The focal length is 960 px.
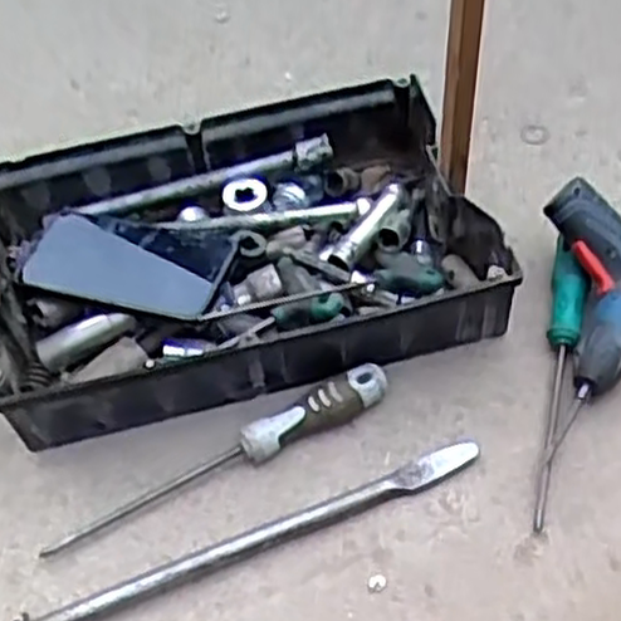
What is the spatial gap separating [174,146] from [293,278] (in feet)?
0.450

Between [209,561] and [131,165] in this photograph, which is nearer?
[209,561]

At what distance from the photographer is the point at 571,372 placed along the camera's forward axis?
660 mm

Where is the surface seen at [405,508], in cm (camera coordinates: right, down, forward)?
(6.3, 13.2, 63.0)

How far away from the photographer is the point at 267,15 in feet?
2.791

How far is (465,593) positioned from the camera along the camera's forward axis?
1.959 ft

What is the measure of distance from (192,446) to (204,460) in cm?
1.5

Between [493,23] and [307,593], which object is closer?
[307,593]

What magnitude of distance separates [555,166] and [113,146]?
0.351 m

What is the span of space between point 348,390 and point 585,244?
0.200 meters

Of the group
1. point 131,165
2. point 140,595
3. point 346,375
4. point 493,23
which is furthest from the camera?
point 493,23

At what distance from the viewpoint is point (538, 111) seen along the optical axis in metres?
0.794

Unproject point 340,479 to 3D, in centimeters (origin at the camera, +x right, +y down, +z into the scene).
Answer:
(2.1, 11.5, 64.9)

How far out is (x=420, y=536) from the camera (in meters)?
0.621

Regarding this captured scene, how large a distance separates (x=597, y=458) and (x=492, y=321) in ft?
0.394

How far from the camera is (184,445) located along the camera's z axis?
0.664 m

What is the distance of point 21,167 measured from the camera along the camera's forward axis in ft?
2.335

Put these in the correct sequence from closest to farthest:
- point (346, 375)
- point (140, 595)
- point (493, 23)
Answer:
1. point (140, 595)
2. point (346, 375)
3. point (493, 23)

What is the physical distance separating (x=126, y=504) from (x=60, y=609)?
0.263ft

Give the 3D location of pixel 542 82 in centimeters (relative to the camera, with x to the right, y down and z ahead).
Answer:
(19.8, -19.4, 81.5)

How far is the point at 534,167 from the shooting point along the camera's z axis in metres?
0.779

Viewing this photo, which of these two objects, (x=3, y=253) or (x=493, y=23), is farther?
(x=493, y=23)

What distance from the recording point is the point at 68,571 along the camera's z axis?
62.2cm
